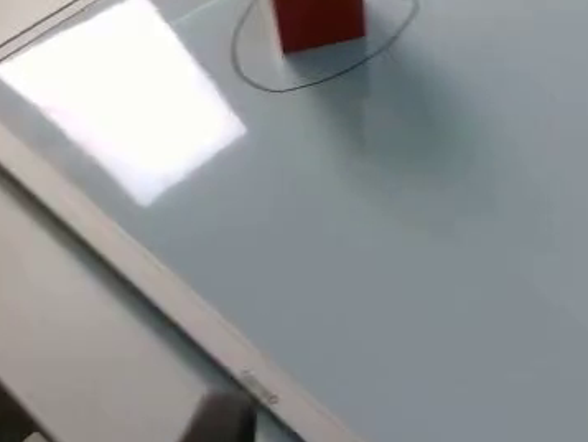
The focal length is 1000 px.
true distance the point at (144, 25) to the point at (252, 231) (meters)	0.18
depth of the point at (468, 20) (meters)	0.58
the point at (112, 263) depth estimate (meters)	0.48
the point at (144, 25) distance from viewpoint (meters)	0.61
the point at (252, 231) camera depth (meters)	0.49
